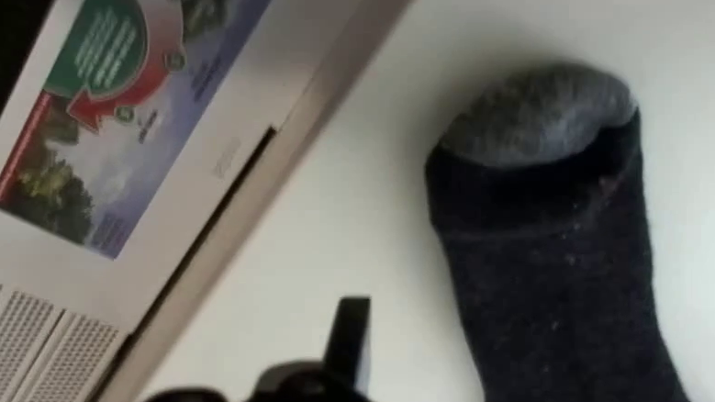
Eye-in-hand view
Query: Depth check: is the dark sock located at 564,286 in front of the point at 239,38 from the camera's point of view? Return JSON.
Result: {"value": true}
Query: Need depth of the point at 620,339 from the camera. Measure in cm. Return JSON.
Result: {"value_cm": 24.0}
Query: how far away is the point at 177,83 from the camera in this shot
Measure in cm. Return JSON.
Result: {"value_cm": 37.7}
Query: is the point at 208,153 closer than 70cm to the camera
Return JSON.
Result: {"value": true}
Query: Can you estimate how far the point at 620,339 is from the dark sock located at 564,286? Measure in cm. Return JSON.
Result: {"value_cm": 3.6}
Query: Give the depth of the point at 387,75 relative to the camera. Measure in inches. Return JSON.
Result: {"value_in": 7.9}
